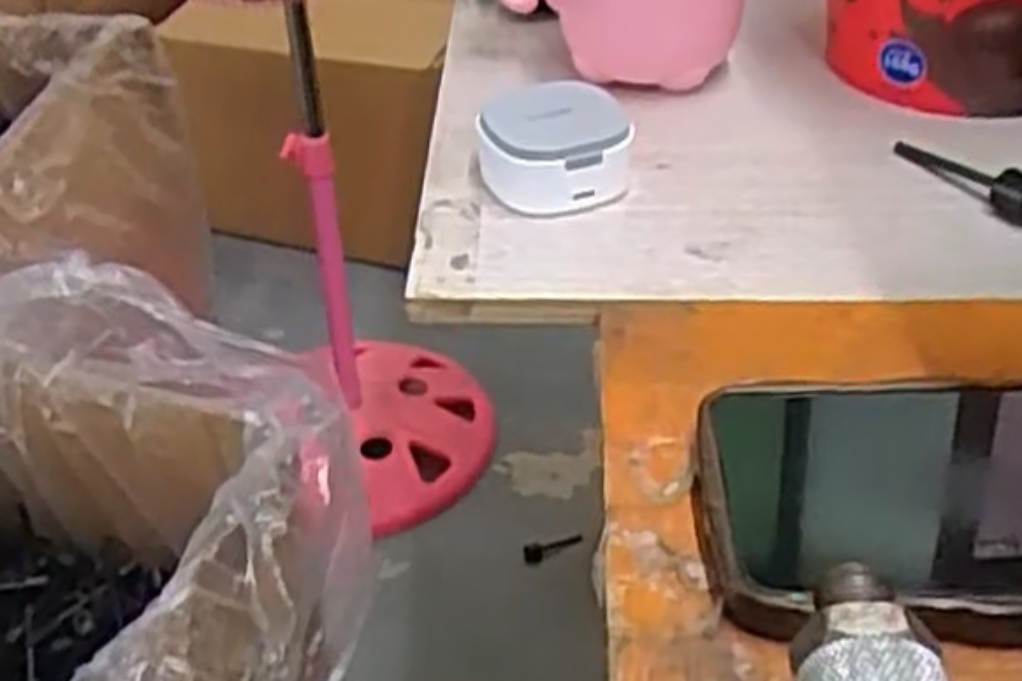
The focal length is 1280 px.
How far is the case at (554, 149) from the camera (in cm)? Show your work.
Edge pixels: (476, 148), (631, 148)
Actual span: about 5.8 cm
Span in pixels = 631 - 476 = 155 px
Depth = focal length * actual span / span in pixels = 1280 * 5.8 / 155 = 47.9 cm
